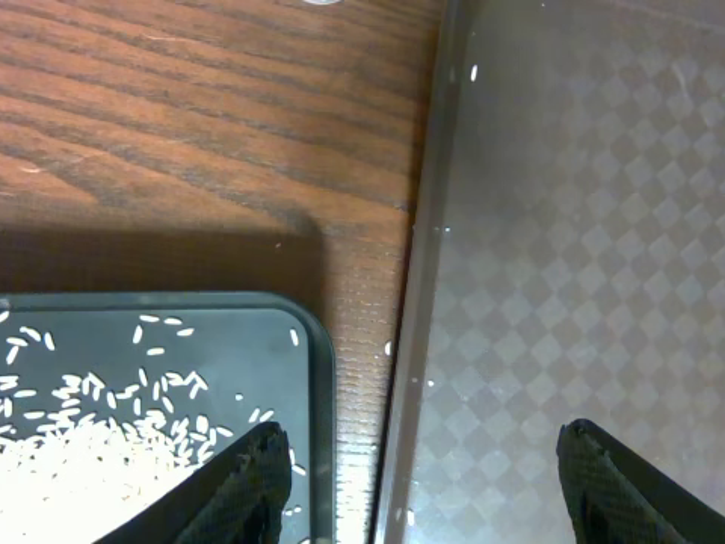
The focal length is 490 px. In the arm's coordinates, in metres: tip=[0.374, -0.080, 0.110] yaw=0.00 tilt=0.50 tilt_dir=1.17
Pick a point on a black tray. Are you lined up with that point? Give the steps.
Black tray: pixel (268, 369)
Where the gripper would land: (361, 351)
Error right in the picture: about -0.038 m
Error up in the picture: about -0.006 m
Picture right, in the arm's axes = (cos(yaw), sin(yaw)) = (cos(0.00), sin(0.00)) = (1.000, 0.000)
Picture up, in the arm's axes = (-sin(yaw), cos(yaw)) = (0.000, 1.000)
Move = error right * picture right + error up * picture up = -0.038 * (1.000, 0.000) + (-0.006) * (0.000, 1.000) = (-0.038, -0.006) m
Goal = tip + move = (0.374, -0.080) + (-0.038, -0.006) = (0.336, -0.086) m
Length of the move = sqrt((-0.038)^2 + (-0.006)^2) = 0.038 m
Lined up (within 0.02 m)? 0.038 >= 0.02, so no
